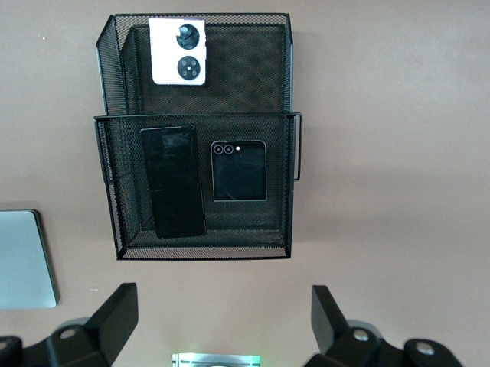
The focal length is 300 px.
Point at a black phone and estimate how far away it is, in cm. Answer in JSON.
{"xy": [169, 147], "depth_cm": 37.8}
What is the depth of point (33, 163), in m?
0.528
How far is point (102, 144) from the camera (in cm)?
37.8
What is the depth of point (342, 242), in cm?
57.3
